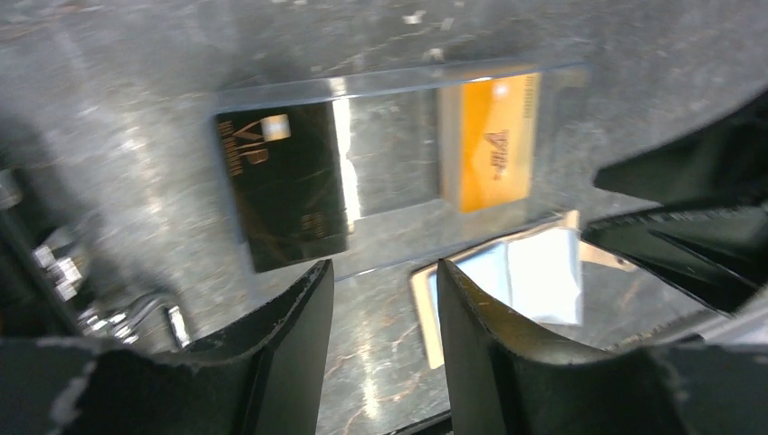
With respect to the gripper, is the black VIP card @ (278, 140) located on the left or on the right? Answer: left
Give the along-axis distance from the fingertip plane to the black VIP card. Report lengths in mm. Answer: 66mm
